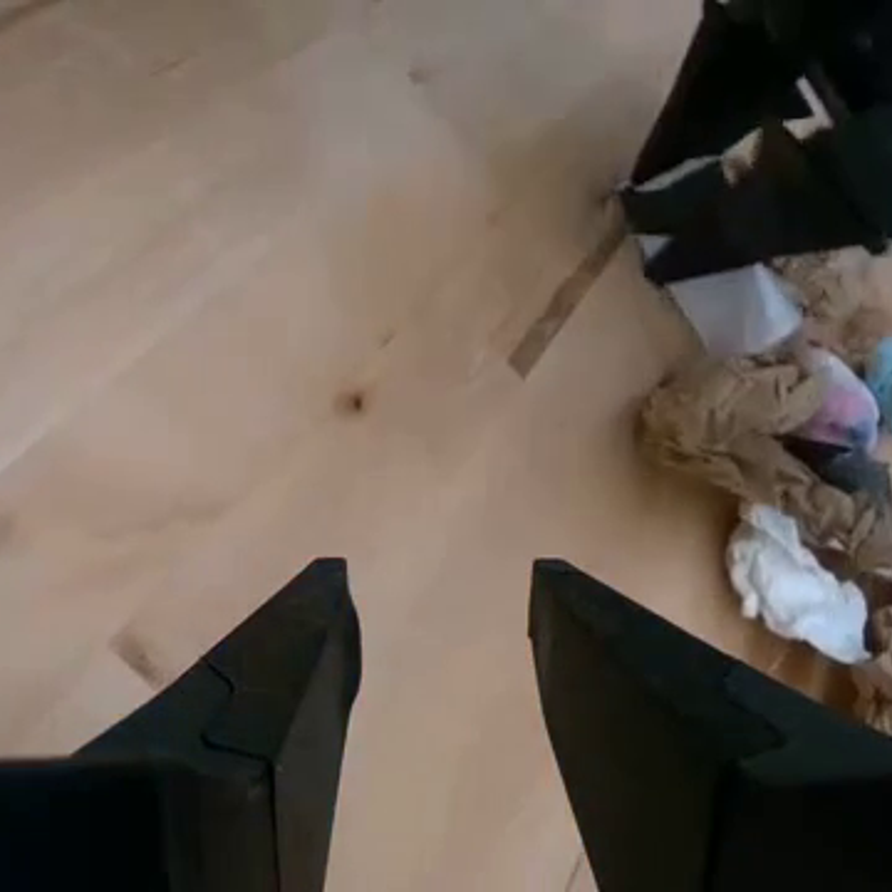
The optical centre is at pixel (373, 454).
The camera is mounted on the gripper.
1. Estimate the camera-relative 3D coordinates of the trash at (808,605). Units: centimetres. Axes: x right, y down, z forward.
(16.2, 5.6, 29.8)
